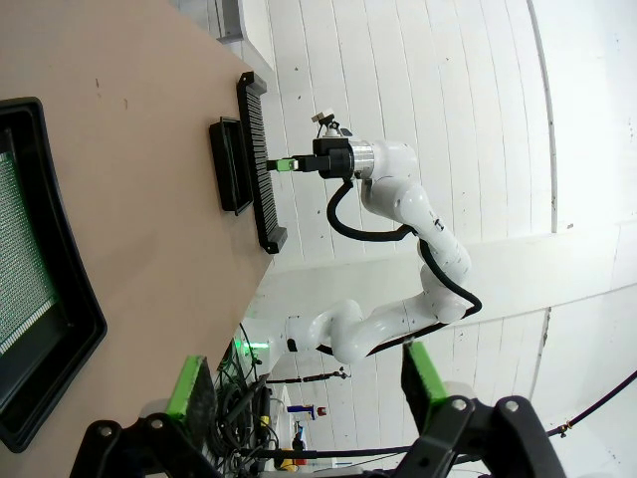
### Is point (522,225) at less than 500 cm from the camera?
yep

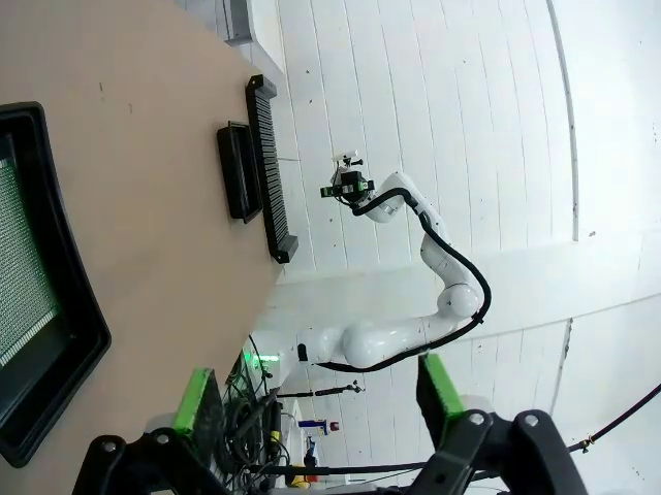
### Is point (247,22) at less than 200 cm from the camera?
yep

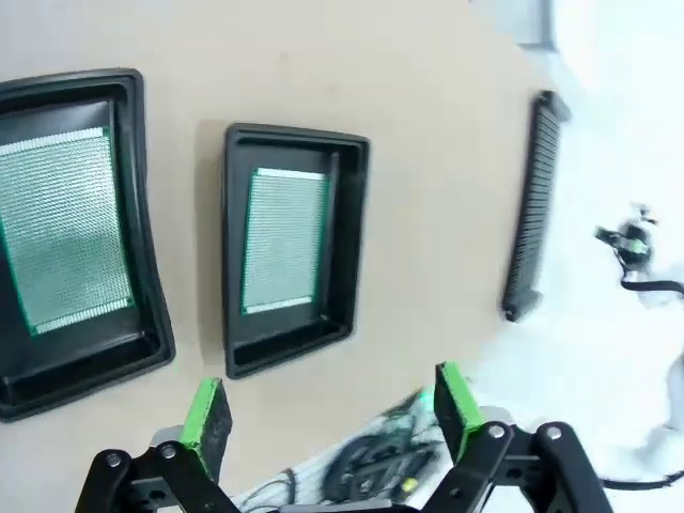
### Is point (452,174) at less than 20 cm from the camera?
nope

